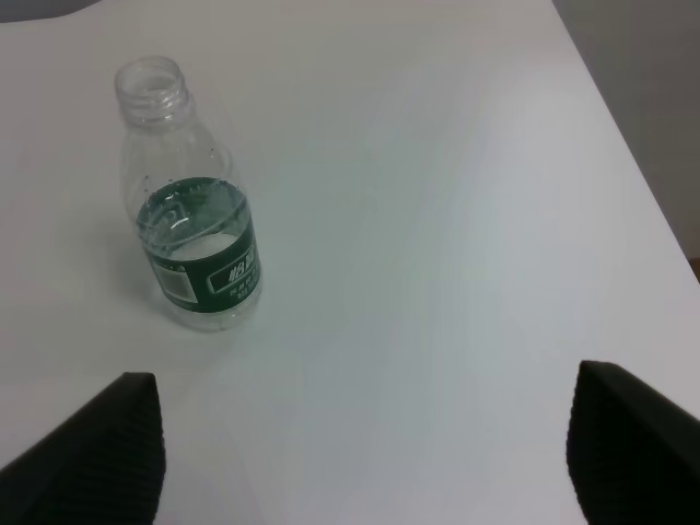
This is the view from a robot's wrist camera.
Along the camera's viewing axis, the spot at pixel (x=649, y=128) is 85cm out.
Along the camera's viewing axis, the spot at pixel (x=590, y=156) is 47cm out.
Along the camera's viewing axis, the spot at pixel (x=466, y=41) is 56cm out.
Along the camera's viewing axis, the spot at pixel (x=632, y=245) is 42cm out.
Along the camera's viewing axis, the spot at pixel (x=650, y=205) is 44cm out.
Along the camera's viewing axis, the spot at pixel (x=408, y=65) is 54cm out.
